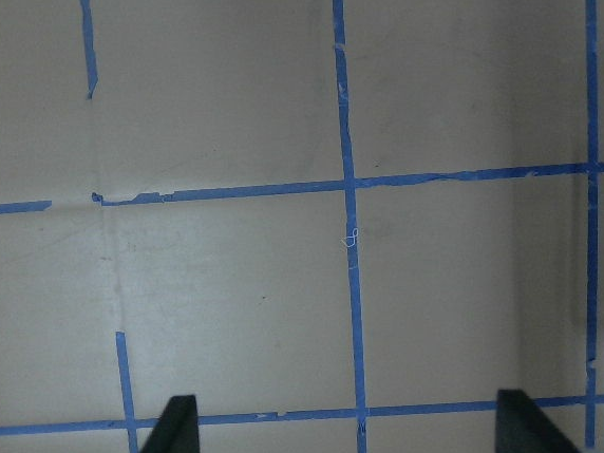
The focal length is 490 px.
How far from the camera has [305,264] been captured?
0.50 m

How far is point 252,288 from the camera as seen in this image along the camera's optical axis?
0.50m

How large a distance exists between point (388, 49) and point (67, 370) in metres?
0.47

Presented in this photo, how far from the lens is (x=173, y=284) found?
0.51m

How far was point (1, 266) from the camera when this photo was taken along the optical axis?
20.09 inches

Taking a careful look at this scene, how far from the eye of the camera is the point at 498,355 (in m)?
0.50

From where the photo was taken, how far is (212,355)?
513 mm

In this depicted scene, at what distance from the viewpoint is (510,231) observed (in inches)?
19.04

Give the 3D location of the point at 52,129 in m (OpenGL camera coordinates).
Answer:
(-0.249, 0.097, -0.490)

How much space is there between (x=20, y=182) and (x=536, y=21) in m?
0.53

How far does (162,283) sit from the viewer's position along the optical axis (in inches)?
19.91

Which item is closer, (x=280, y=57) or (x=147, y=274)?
(x=280, y=57)

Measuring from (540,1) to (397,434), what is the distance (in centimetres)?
45.5

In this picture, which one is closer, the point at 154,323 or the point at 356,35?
the point at 356,35

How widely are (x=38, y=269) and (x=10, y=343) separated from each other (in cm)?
8.8

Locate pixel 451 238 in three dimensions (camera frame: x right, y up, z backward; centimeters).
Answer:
(15.0, -1.2, -48.7)

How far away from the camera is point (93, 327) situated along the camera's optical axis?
0.52 metres

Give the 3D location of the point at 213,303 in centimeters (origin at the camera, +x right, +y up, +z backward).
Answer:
(-9.1, -8.0, -50.6)

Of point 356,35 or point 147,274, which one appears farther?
point 147,274

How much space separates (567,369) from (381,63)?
0.36 metres

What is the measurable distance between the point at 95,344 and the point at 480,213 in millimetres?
419
